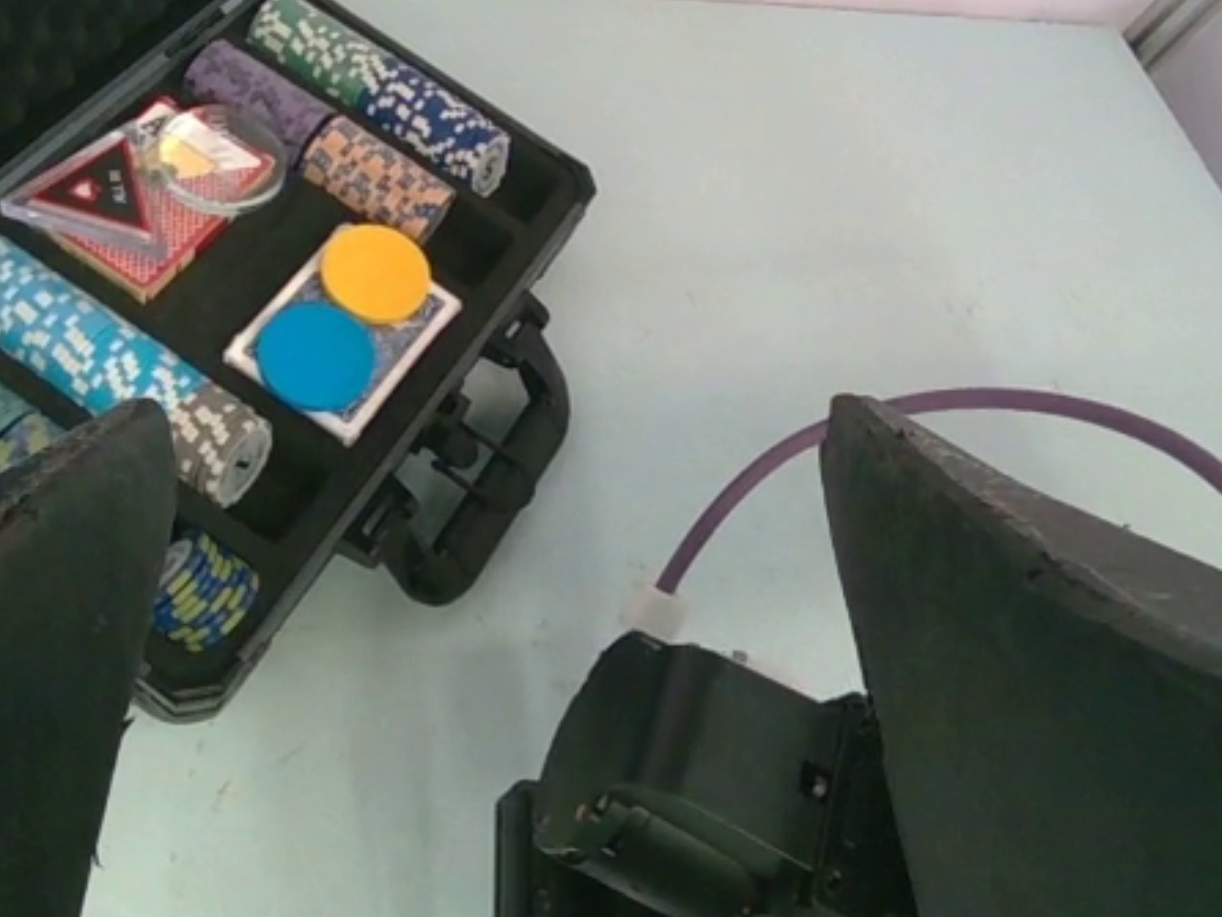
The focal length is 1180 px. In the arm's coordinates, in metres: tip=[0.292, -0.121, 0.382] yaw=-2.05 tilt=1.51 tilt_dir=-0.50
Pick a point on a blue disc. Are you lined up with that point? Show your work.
Blue disc: pixel (311, 350)
Where the gripper would land if lowered vertically: (224, 892)
Error right in the picture ≈ 0.004 m
Error up in the picture ≈ 0.198 m
Picture right, in the arm's axes = (cos(yaw), sin(yaw)) = (cos(-2.05), sin(-2.05)) = (-0.461, -0.887)
Picture up, in the arm's axes = (-sin(yaw), cos(yaw)) = (0.887, -0.461)
Move = error right × picture right + error up × picture up = 0.004 × (-0.461, -0.887) + 0.198 × (0.887, -0.461) = (0.174, -0.095) m
Goal = tip + move = (0.292, -0.121) + (0.174, -0.095) = (0.466, -0.216) m
Length of the move = √(0.174² + (-0.095)²) = 0.198 m
Lined up (within 0.02 m)? 0.198 ≥ 0.02, so no
